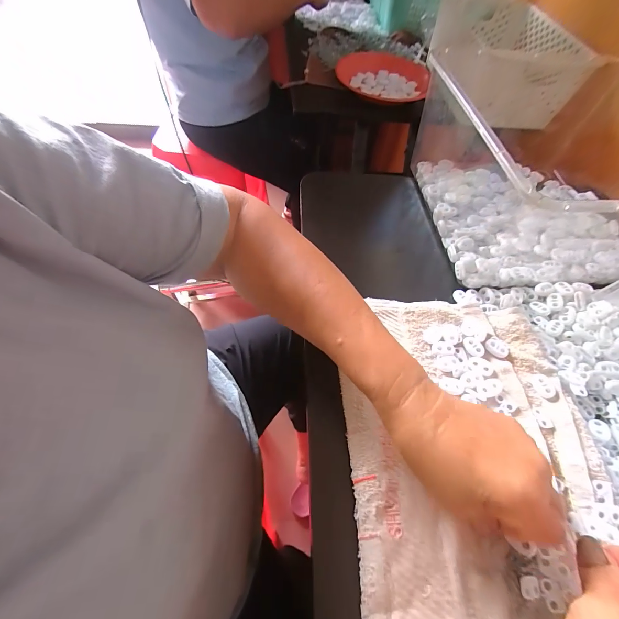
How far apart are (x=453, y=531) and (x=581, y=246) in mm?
384

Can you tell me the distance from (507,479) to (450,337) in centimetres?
15.9

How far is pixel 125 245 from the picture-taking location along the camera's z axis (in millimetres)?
206

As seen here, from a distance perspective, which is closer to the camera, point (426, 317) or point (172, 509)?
point (172, 509)

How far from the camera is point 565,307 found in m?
0.34

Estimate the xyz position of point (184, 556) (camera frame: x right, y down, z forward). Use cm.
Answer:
(-9.1, 17.9, 21.8)

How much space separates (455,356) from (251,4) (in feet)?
2.27

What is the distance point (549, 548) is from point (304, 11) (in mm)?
1131

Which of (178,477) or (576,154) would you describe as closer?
(178,477)

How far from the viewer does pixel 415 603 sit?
0.677 ft

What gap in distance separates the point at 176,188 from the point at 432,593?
343 millimetres

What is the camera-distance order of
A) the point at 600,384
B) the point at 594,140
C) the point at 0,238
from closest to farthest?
1. the point at 0,238
2. the point at 600,384
3. the point at 594,140

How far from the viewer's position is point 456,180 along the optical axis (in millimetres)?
460

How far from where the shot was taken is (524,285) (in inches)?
14.17

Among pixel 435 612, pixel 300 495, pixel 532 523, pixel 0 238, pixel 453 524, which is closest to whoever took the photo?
pixel 0 238

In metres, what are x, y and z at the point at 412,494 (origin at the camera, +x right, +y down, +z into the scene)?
(0.081, 0.146, 0.239)

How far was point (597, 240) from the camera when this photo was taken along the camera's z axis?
15.79 inches

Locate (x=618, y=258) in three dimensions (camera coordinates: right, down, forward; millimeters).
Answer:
(389, -64, 381)

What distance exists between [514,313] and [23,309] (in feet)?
1.31

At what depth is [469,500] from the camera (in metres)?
0.18

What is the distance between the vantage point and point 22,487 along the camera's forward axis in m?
0.14

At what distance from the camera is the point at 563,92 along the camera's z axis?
531 mm

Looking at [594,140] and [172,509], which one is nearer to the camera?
[172,509]
